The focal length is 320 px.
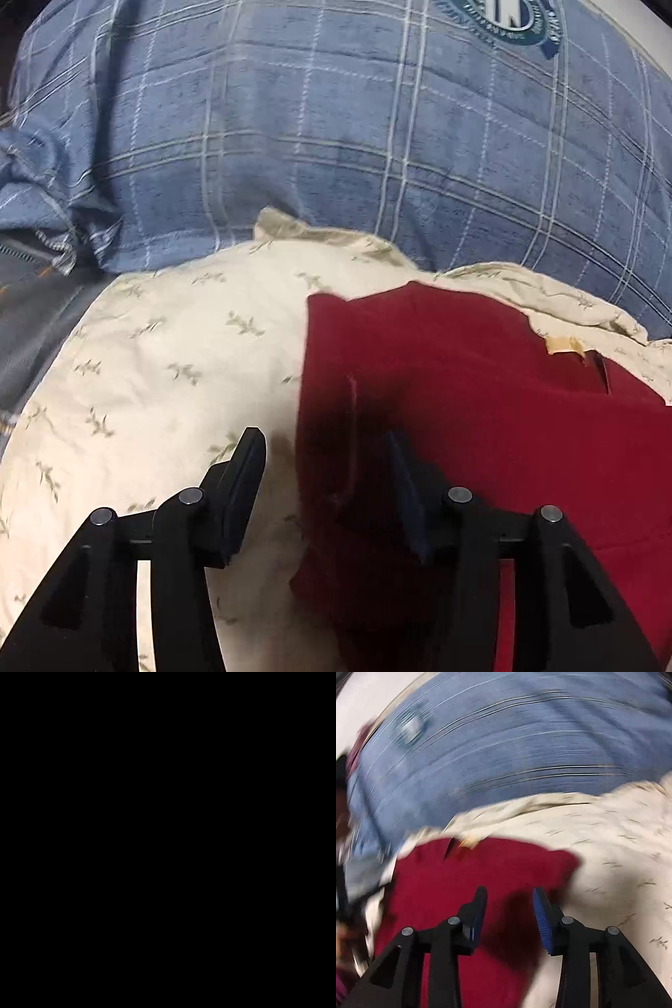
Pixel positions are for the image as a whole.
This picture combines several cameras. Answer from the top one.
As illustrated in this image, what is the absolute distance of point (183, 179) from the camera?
9.90 inches

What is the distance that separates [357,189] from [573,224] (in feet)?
0.701

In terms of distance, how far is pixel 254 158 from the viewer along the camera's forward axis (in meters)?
0.255

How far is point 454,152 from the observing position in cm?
23.9

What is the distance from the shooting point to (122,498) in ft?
0.398

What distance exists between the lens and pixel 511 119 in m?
0.210

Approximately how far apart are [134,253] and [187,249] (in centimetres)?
5.3

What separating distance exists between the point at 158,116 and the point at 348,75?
0.588 feet

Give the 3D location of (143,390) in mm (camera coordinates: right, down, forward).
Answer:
(-116, 32, 167)

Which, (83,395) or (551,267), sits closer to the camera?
(83,395)

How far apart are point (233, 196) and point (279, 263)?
87 millimetres

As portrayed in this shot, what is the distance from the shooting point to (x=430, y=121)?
232mm

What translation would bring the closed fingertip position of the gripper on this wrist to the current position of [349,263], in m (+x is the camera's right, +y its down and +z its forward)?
(0.018, -0.100, 0.131)

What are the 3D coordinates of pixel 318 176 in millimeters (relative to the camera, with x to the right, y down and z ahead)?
(-14, -150, 277)

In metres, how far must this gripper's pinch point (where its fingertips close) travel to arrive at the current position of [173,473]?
0.080

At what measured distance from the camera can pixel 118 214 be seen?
0.242 meters

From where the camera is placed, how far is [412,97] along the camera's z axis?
22.5 cm

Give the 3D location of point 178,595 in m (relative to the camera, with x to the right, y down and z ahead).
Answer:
(-0.031, 0.052, 0.043)

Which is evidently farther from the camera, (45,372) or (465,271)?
(465,271)

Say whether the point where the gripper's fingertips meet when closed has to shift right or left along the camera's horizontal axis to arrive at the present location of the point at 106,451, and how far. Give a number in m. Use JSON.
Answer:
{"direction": "left", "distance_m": 0.121}

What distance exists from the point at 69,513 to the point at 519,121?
1.442 feet

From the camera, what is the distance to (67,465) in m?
0.125

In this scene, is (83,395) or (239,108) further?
(239,108)

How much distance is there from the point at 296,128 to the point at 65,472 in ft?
1.080

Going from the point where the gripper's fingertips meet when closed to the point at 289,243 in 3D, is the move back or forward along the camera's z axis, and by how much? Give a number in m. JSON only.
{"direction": "forward", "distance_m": 0.143}
